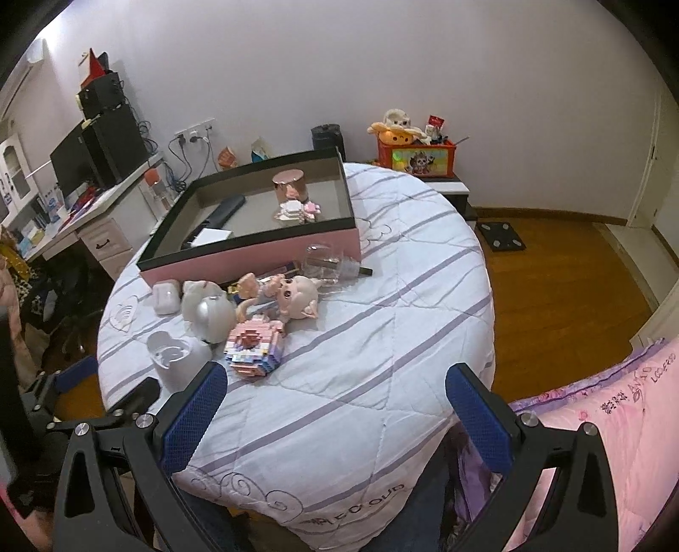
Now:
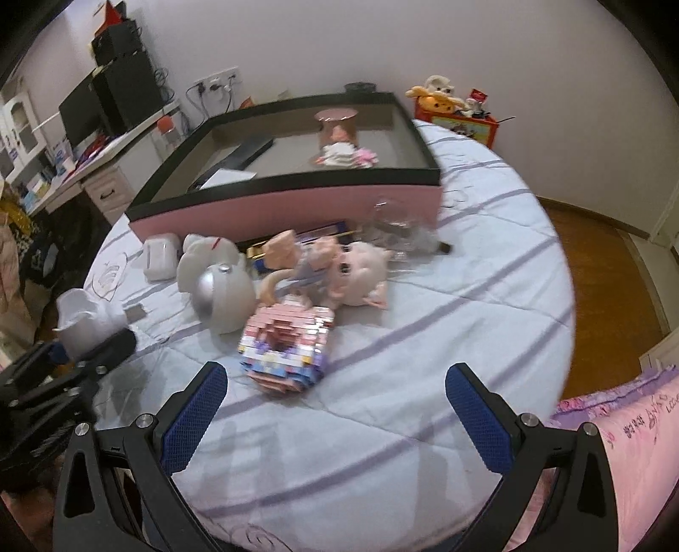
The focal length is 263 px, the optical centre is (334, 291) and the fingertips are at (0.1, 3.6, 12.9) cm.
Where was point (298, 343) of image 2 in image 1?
[260, 342]
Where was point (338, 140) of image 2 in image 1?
[290, 197]
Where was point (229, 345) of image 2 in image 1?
[219, 351]
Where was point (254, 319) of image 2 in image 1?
[234, 331]
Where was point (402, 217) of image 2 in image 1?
[330, 255]
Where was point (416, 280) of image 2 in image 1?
[343, 298]
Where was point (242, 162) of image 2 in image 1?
[221, 220]
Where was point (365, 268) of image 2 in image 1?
[299, 292]
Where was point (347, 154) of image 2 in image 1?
[296, 210]
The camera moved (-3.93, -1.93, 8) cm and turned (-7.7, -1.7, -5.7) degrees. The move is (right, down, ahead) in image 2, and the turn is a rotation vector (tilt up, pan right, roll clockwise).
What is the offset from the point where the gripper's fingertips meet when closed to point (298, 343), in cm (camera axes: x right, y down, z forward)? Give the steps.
Match in image 1: (260, 342)
Lens distortion: small
With the camera's turn undone = (260, 342) rotated by (7.7, 1.7, 5.7) degrees = (267, 299)
Parallax in y = 299 − 343 = -44 px
Pixels from centre = 299 − 291 = 8 px
Depth = (focal length × move down − pixels from centre × move ahead) ÷ parallax = (263 × (-1.93) − 8 × 8) ÷ (-44) = (-507.59 − 64) ÷ (-44) = -571.59 ÷ (-44) = 13.0 cm
Right of the camera = (x − centre x) × depth ÷ focal length = (298 − 334) × 13.0 ÷ 263 = -1.8 cm
Down from the camera = (y − centre y) × depth ÷ focal length = (343 − 291) × 13.0 ÷ 263 = 2.6 cm
Offset = (right, down, depth) − fingertips = (-1.8, 2.6, 13.0) − (0.1, 3.6, 12.9) = (-1.9, -1.0, 0.1) cm
Is that point where the fingertips would close? yes
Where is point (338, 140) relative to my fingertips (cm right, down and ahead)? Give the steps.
Match in image 1: (290, 197)
Lens distortion: too large to triangulate
Estimated depth ≈ 24.9 cm
Right of the camera ≈ 0.4 cm
Down from the camera ≈ -16.2 cm
Offset = (right, down, depth) − fingertips = (0.4, -16.2, 24.9) − (0.1, 3.6, 12.9) = (0.3, -19.8, 12.0) cm
Is that point where the fingertips would close? no
